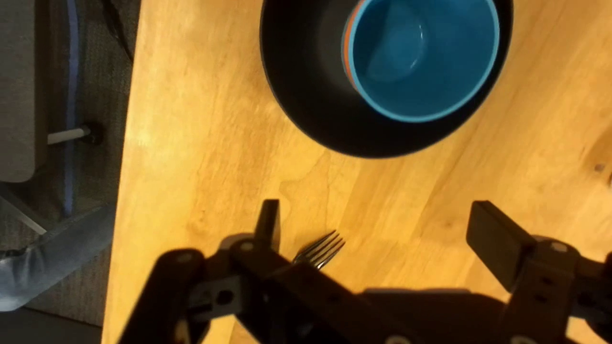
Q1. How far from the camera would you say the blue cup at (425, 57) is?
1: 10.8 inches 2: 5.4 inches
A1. 1

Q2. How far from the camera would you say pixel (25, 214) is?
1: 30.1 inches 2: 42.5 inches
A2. 2

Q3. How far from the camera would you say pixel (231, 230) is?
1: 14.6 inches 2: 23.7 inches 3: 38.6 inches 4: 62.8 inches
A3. 1

